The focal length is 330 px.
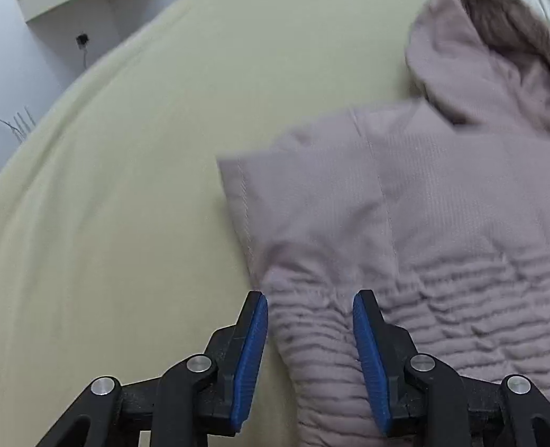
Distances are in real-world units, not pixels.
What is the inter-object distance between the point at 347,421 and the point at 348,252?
6.9cm

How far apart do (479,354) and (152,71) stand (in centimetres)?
45.7

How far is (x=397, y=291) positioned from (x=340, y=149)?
0.257ft

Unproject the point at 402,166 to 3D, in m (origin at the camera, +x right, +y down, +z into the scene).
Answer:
(0.060, -0.027, 0.146)

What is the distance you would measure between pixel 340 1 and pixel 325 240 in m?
0.620

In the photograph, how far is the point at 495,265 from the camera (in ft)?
0.372

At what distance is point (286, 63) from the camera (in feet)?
1.164

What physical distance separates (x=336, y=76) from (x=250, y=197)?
0.228 meters

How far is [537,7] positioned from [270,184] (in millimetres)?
852

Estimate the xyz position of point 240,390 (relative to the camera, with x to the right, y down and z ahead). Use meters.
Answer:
(-0.009, 0.040, 0.072)

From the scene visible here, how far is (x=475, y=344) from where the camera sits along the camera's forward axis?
0.103 m

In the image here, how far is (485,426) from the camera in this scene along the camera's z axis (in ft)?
0.188

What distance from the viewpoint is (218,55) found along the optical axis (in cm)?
39.1

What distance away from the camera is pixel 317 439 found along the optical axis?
0.098m

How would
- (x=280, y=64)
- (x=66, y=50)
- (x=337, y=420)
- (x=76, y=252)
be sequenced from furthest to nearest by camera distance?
(x=66, y=50) → (x=280, y=64) → (x=76, y=252) → (x=337, y=420)

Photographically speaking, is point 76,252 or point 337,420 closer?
point 337,420

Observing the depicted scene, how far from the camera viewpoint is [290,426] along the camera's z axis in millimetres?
129

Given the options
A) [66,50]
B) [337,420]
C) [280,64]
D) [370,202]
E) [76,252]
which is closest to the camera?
[337,420]

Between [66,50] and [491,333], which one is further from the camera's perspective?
[66,50]

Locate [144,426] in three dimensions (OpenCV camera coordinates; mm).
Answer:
(-34, 50, 66)

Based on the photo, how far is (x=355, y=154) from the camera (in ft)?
0.520

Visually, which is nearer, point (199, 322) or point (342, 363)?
point (342, 363)

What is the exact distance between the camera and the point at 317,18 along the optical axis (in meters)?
0.473
